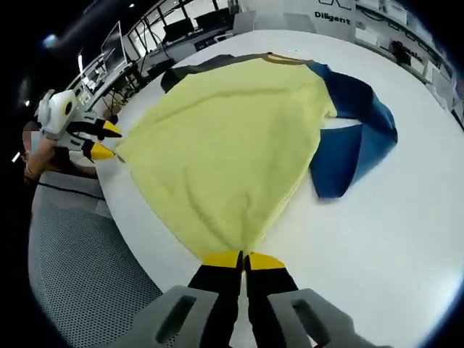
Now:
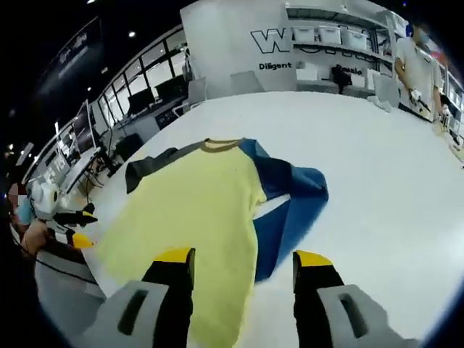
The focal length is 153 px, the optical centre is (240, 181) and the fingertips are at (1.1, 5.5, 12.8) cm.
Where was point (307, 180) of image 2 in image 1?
[383, 111]
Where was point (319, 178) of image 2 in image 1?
[391, 118]
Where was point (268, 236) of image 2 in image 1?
[340, 151]
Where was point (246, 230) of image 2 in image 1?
[311, 136]
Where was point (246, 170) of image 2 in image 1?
[315, 85]
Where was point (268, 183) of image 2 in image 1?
[340, 102]
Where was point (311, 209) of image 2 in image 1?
[381, 143]
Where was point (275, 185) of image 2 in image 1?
[348, 105]
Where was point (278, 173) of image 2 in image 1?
[355, 94]
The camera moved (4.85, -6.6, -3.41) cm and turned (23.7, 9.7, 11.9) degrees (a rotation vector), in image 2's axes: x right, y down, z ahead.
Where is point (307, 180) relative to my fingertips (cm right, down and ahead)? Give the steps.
Match in image 1: (383, 111)
Lens distortion: too large to triangulate
Depth ≈ 22.5 cm
Right of the camera ≈ 10.5 cm
Down from the camera ≈ -0.2 cm
From the fingertips = (right, down, depth) - fingertips = (10.5, -0.2, 22.5) - (1.1, 5.5, 12.8) = (9.4, -5.7, 9.7) cm
Would closing now pinch that exact spot? no
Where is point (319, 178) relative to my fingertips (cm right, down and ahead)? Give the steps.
Match in image 1: (391, 118)
Lens distortion: too large to triangulate
Depth ≈ 23.7 cm
Right of the camera ≈ 13.5 cm
Down from the camera ≈ -0.4 cm
From the fingertips = (right, down, depth) - fingertips = (13.5, -0.4, 23.7) - (1.1, 5.5, 12.8) = (12.4, -5.9, 10.9) cm
Would closing now pinch that exact spot? no
